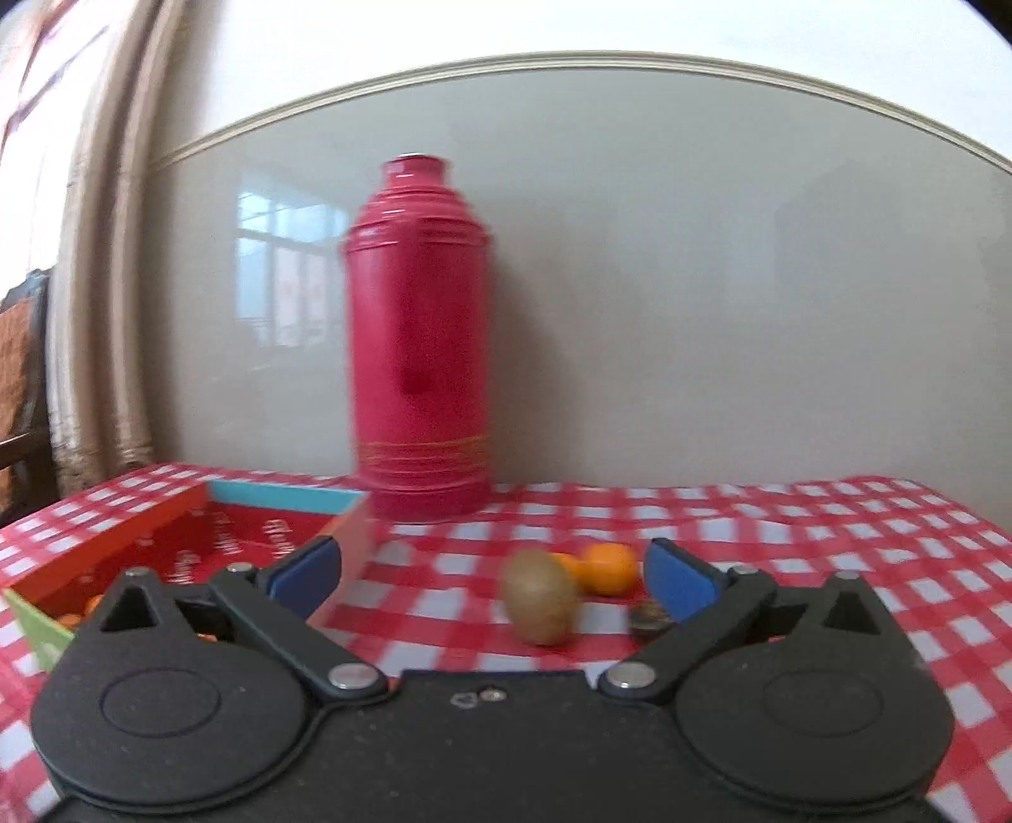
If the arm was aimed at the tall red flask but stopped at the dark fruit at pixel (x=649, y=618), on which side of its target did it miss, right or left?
right
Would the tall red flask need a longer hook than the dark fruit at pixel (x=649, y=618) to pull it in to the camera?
yes
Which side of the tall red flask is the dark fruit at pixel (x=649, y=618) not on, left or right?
left
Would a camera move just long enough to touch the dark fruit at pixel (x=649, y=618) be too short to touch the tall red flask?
yes
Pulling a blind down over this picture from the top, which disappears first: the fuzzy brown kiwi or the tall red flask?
the tall red flask
